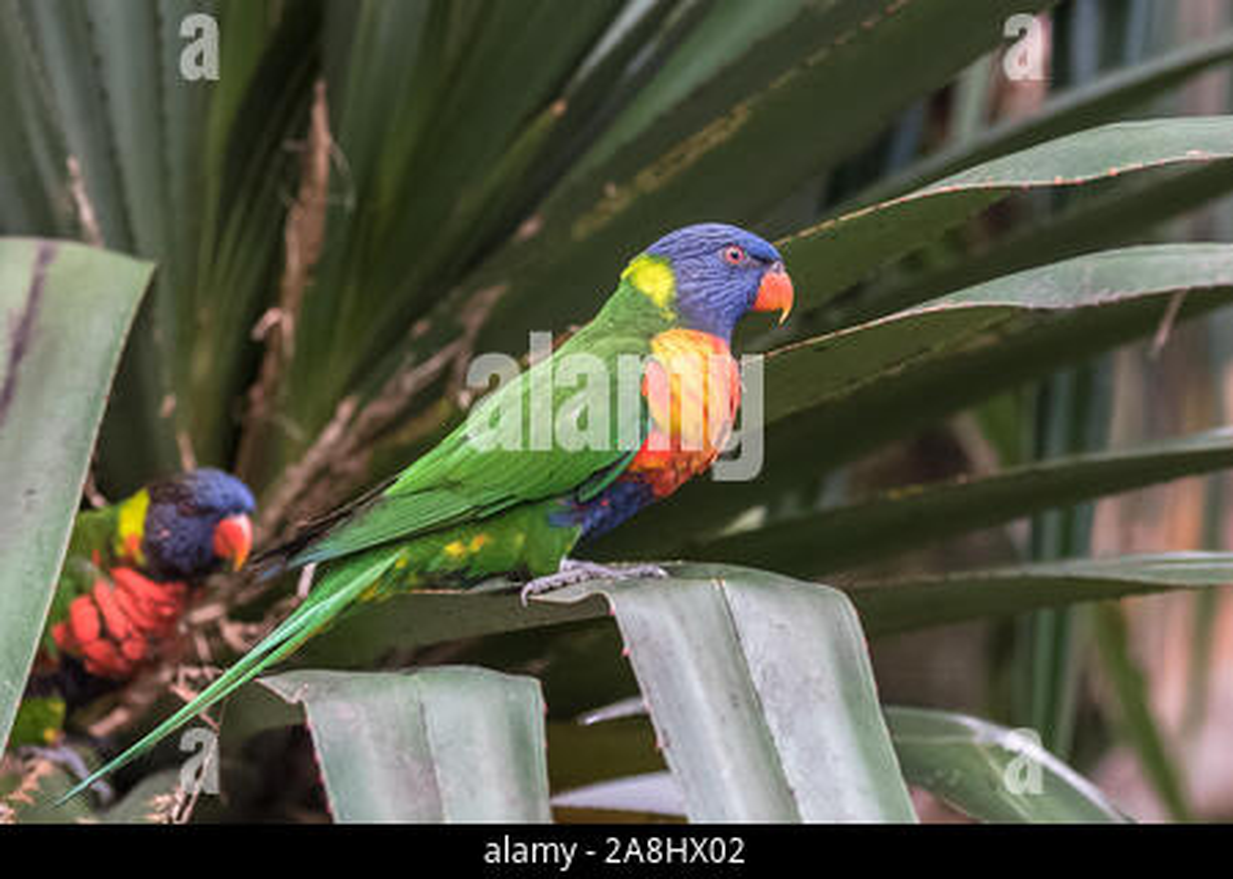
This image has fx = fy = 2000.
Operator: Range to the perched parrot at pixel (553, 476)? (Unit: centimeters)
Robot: 61.0 cm or so.
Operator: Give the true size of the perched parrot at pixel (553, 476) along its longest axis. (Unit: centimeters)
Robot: Roughly 26.5 cm at its longest.
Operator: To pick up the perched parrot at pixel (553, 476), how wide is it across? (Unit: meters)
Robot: Approximately 0.069 m.
